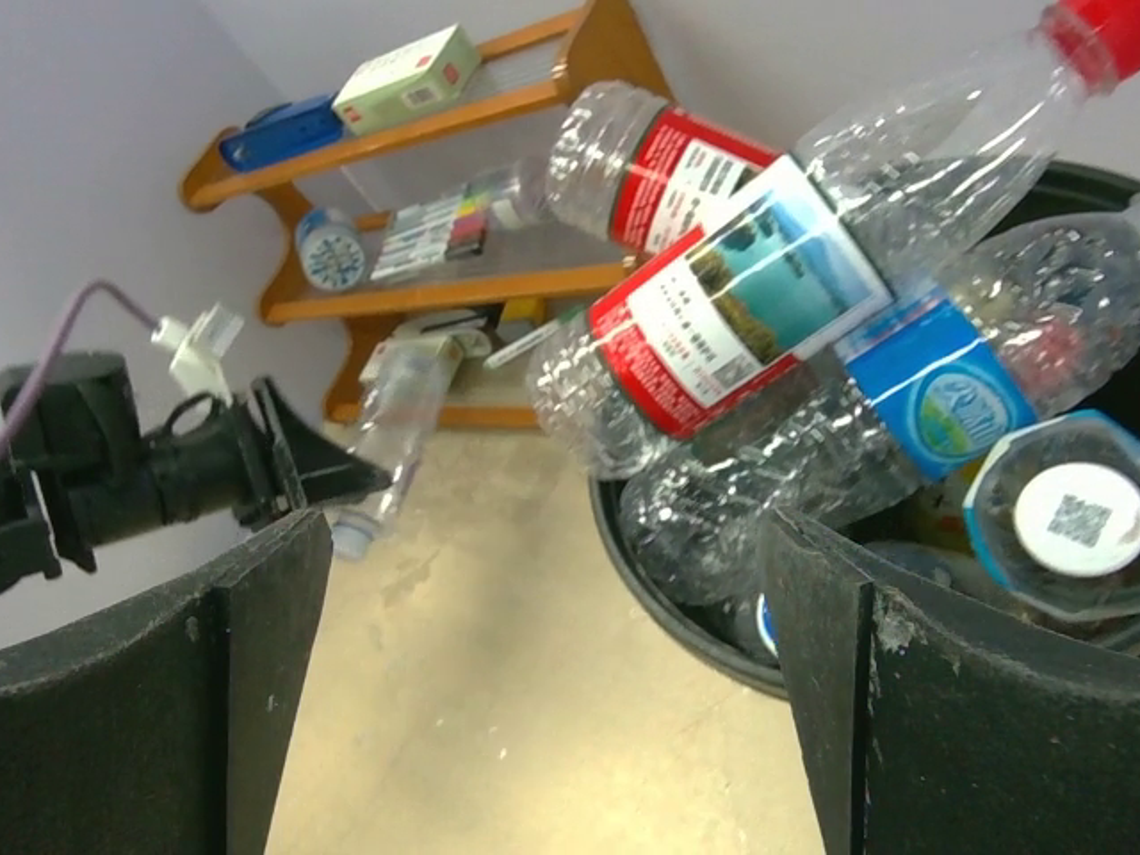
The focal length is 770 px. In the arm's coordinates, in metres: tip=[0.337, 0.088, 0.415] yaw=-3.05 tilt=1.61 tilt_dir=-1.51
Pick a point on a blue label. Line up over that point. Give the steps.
Blue label: pixel (932, 378)
Where the gripper would land: below the picture
Gap right in the picture ≈ 0.083 m
Gap up in the picture ≈ 0.089 m
Picture right, in the arm's axes = (cos(yaw), sin(yaw)) = (cos(-3.05), sin(-3.05)) = (-0.996, -0.091)
Picture up, in the arm's axes = (-sin(yaw), cos(yaw)) = (0.091, -0.996)
Move = gap right × picture right + gap up × picture up = 0.083 × (-0.996, -0.091) + 0.089 × (0.091, -0.996) = (-0.075, -0.096) m
Goal = tip + move = (0.337, 0.088) + (-0.075, -0.096) = (0.262, -0.008) m
Length of the move = √((-0.075)² + (-0.096)²) = 0.122 m
Lined up to begin with (within 0.02 m)? 0.122 ≥ 0.02, so no
